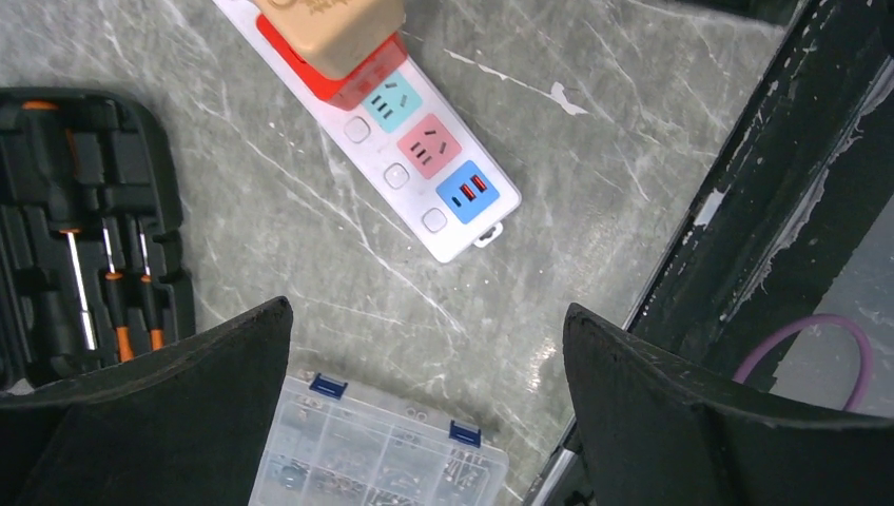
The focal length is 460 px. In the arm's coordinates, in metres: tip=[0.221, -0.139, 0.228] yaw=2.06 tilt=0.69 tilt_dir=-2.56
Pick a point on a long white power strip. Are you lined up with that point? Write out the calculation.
Long white power strip: pixel (411, 147)
Going straight down, the gripper lands at: (458, 229)
Gap right in the picture ≈ -0.034 m
Gap up in the picture ≈ 0.059 m
Picture right, in the arm's axes = (cos(yaw), sin(yaw)) = (cos(2.06), sin(2.06)) = (-0.470, 0.883)
Picture up, in the arm's axes = (-sin(yaw), cos(yaw)) = (-0.883, -0.470)
Move = gap right × picture right + gap up × picture up = -0.034 × (-0.470, 0.883) + 0.059 × (-0.883, -0.470) = (-0.036, -0.058) m
Target = tip + move = (0.221, -0.139) + (-0.036, -0.058) = (0.185, -0.197) m
Length of the move = √((-0.036)² + (-0.058)²) = 0.068 m
Lined up (within 0.02 m)? 0.068 ≥ 0.02, so no
